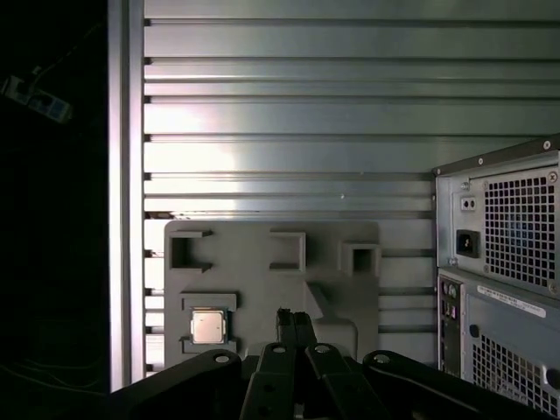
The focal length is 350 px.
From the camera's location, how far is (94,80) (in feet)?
3.805

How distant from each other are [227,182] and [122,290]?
15.6 cm

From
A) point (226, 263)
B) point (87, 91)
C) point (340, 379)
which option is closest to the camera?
point (340, 379)

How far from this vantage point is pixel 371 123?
0.357 meters

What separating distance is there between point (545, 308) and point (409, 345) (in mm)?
172

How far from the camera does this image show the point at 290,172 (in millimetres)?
358

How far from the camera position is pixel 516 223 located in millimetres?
252

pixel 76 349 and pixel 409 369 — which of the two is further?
pixel 76 349

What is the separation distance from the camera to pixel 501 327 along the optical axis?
0.822ft

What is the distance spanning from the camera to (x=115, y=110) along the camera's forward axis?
0.353 meters

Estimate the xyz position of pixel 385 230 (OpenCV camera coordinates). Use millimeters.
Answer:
(109, 16, 359)

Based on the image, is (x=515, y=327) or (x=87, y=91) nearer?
(x=515, y=327)

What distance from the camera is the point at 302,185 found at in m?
0.358

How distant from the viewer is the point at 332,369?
0.101m

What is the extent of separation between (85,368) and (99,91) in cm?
95.4

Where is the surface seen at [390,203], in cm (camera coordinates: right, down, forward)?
(11.5, -1.2, 35.9)

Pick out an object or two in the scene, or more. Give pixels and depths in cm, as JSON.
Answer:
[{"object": "cpu", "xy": [208, 326], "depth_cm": 33.8}, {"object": "case", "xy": [499, 263], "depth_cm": 27.7}, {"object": "grey fixture", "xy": [272, 272], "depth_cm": 35.1}]

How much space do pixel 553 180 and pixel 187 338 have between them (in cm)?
32.9
